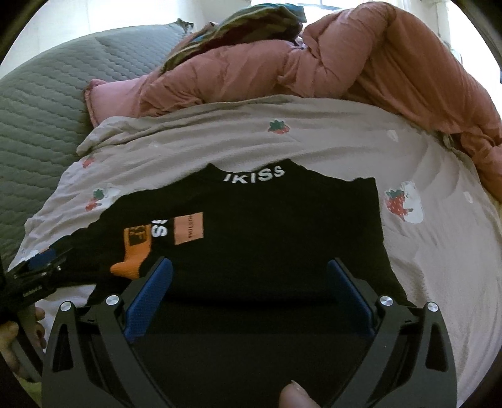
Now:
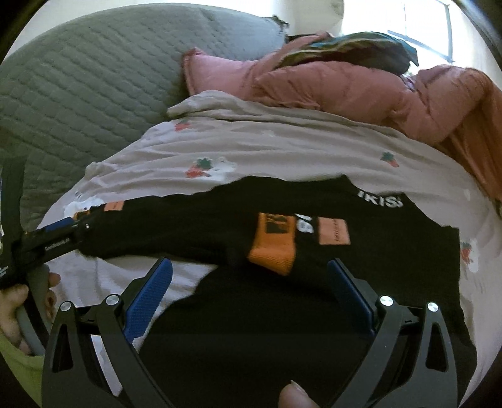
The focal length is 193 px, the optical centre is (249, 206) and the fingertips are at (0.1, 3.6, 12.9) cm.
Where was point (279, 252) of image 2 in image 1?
[132, 261]
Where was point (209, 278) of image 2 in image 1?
[92, 294]
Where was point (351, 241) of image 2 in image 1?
[204, 233]
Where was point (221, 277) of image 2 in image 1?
[98, 291]
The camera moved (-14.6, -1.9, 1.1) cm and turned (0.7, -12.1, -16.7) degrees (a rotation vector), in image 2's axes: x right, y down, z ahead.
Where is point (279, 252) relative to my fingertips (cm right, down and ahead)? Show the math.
In image 1: (132, 261)
Lens distortion: too large to triangulate
Estimated depth ≈ 21.4 cm
Right of the camera = (x - centre x) × depth / focal length = (279 - 249) × 21.4 / 193 = 3.3 cm
Down from the camera = (y - centre y) × depth / focal length = (252 - 206) × 21.4 / 193 = 5.1 cm
Offset = (right, down, depth) - fingertips = (3.3, 5.1, 21.4) - (0.1, 3.6, 12.9) = (3.2, 1.5, 8.5) cm
Between the fingers? no
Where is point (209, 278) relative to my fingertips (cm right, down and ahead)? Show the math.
In image 1: (92, 294)
Lens distortion: too large to triangulate
Estimated depth ≈ 19.9 cm
Right of the camera ≈ -4.4 cm
Down from the camera ≈ 7.9 cm
Offset = (right, down, depth) - fingertips = (-4.4, 7.9, 19.9) - (0.1, 3.6, 12.9) = (-4.5, 4.3, 7.0) cm
Between the fingers? no
